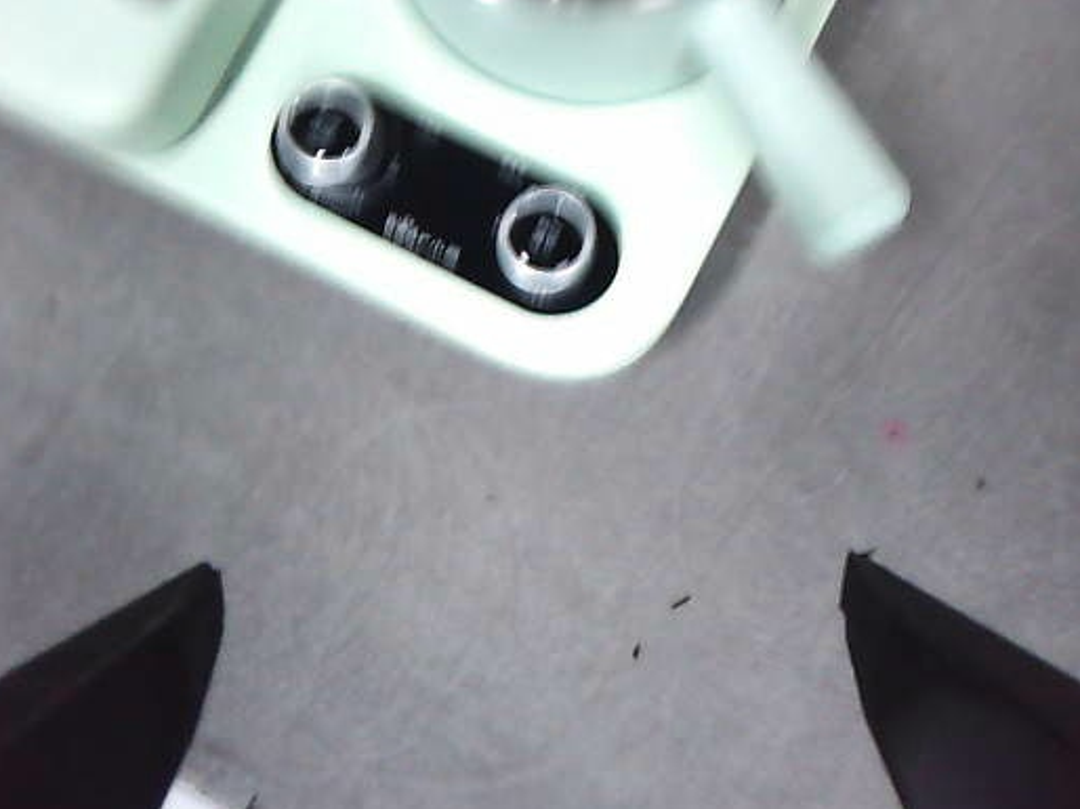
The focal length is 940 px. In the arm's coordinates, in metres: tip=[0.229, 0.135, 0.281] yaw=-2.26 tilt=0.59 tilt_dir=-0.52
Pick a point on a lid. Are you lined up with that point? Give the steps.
Lid: at (97, 11)
Going straight down, the gripper lands at: (600, 578)
Gap right in the picture ≈ -0.165 m
Gap up in the picture ≈ 0.186 m
Picture right, in the arm's axes = (cos(yaw), sin(yaw)) = (cos(-2.26), sin(-2.26)) = (-0.636, -0.772)
Picture up, in the arm's axes = (-sin(yaw), cos(yaw)) = (0.772, -0.636)
Move = gap right * picture right + gap up * picture up = -0.165 * (-0.636, -0.772) + 0.186 * (0.772, -0.636) = (0.249, 0.009) m
Goal = tip + move = (0.229, 0.135) + (0.249, 0.009) = (0.478, 0.144) m
Length of the move = sqrt(0.249^2 + 0.009^2) = 0.249 m
Lined up (within 0.02 m)? 0.249 >= 0.02, so no
